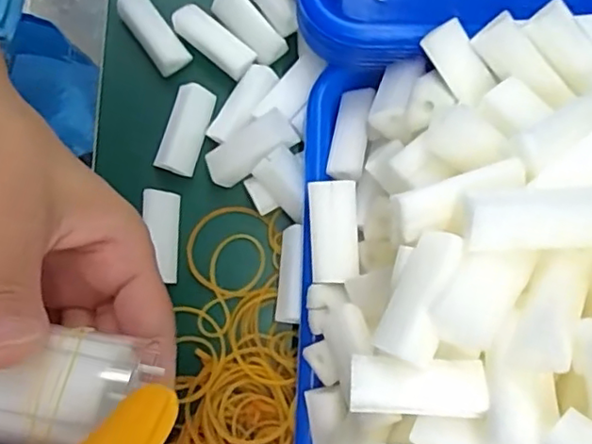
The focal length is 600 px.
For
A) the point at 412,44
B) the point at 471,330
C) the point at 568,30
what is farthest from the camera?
the point at 412,44

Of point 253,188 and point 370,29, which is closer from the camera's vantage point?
point 370,29

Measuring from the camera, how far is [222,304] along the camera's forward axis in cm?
29.6

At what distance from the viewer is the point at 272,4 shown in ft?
1.008

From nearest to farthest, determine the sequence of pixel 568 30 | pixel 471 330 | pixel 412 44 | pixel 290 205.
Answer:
pixel 471 330 → pixel 568 30 → pixel 412 44 → pixel 290 205

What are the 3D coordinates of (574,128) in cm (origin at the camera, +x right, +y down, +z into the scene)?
(9.6, -3.2, 20.9)

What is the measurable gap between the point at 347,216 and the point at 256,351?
8.1 cm

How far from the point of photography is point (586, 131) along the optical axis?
0.683 feet

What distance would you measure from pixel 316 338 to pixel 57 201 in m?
0.118

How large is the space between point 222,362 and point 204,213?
7.6 cm

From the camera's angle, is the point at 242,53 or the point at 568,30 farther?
the point at 242,53

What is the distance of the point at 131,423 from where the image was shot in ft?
0.527

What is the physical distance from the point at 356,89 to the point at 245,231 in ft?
0.295

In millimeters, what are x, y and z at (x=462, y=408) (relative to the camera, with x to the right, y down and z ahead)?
(55, 62, 200)

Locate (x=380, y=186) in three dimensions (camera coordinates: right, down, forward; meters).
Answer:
(0.036, -0.015, 0.254)

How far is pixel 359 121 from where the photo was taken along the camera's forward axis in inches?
11.17

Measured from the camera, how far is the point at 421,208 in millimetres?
210

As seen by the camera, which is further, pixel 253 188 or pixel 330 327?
pixel 253 188

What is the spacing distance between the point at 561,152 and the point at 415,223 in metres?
0.055

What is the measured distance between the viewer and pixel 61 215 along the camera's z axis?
0.208 metres

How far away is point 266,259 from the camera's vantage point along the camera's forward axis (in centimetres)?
30.1

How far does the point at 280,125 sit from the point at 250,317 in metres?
0.095

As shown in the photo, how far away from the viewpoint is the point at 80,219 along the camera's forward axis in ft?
0.694
